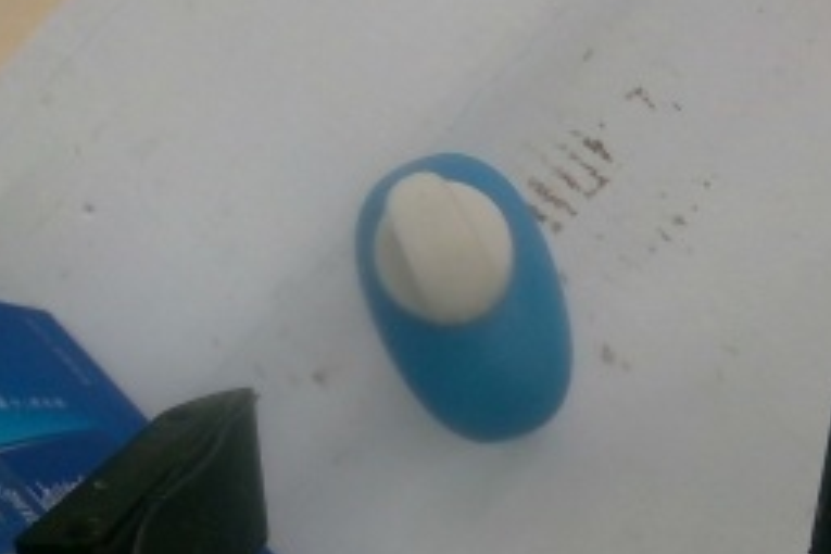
width check, the blue bottle vs 3 centimeters: is it wider
yes
What depth would a depth sensor at the camera report for the blue bottle?
~17 centimeters
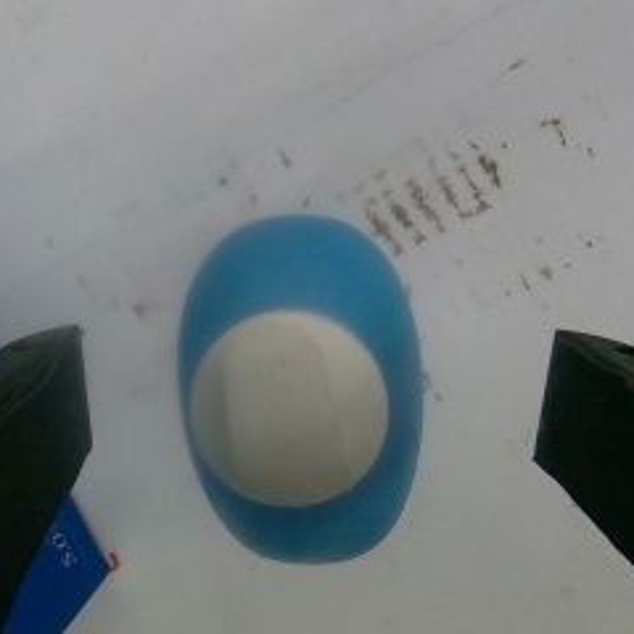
width check, the white cap vs 1.8 centimeters: is it wider
yes
What depth would a depth sensor at the camera report for the white cap?
~9 centimeters
